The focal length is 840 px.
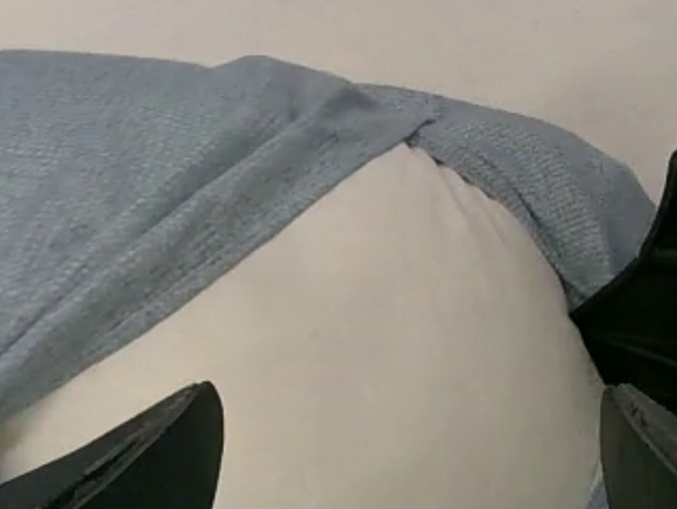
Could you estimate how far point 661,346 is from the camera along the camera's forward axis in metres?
0.268

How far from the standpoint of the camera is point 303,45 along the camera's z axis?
0.528 m

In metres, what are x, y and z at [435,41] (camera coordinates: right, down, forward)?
(0.062, -0.133, 0.518)

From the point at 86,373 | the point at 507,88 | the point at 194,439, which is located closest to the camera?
the point at 194,439

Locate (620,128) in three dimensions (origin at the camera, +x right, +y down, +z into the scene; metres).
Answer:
(0.169, -0.075, 0.477)

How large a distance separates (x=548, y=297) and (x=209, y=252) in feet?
0.400

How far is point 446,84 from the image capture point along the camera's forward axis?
19.82 inches

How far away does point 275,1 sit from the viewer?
54.5cm

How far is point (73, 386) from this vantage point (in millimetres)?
256

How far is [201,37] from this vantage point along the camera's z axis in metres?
0.541

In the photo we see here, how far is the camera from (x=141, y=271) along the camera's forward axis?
0.263 m

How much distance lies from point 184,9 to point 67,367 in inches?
13.89

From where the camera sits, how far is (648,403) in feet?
0.402

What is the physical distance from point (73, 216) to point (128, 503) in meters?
0.182

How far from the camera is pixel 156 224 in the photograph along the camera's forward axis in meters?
0.269

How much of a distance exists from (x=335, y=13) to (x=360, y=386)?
337 mm

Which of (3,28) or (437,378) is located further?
(3,28)

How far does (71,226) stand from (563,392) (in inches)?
6.87

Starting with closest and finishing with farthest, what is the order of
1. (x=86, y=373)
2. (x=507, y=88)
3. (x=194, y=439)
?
(x=194, y=439), (x=86, y=373), (x=507, y=88)

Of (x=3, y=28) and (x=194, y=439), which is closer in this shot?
(x=194, y=439)

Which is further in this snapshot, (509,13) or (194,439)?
(509,13)

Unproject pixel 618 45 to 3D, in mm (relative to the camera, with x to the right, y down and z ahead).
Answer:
(175, -130, 501)

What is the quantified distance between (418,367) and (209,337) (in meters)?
0.066
